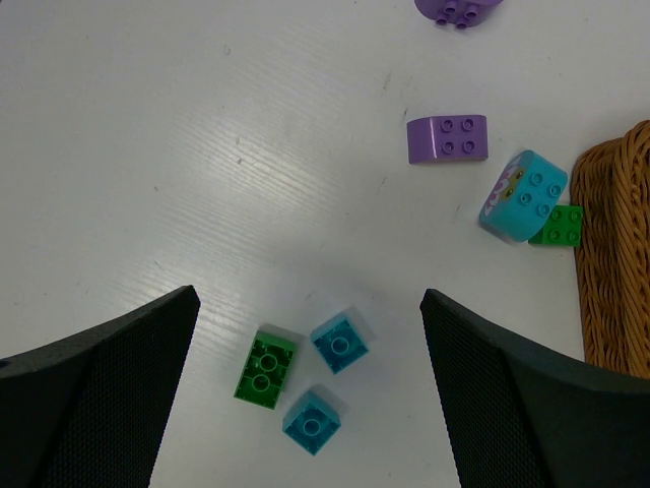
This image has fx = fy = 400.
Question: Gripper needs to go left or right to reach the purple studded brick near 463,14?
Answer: right

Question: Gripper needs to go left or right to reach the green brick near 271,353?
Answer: left

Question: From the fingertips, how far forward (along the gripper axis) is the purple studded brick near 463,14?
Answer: 23.3 centimetres

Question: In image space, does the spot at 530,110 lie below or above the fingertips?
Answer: above

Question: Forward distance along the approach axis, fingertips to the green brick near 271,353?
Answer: 4.2 centimetres

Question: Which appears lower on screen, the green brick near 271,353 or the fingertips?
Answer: the green brick near 271,353

